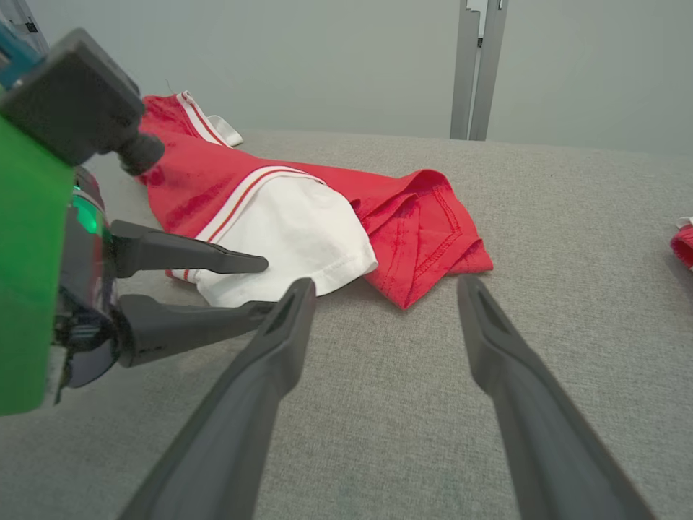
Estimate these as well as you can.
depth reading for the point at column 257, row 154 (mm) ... 430
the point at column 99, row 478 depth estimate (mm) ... 196
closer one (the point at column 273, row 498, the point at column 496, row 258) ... point at column 273, row 498
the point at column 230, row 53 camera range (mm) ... 759
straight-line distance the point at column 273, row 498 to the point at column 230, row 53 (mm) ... 831
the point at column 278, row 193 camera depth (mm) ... 264
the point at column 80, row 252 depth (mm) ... 136
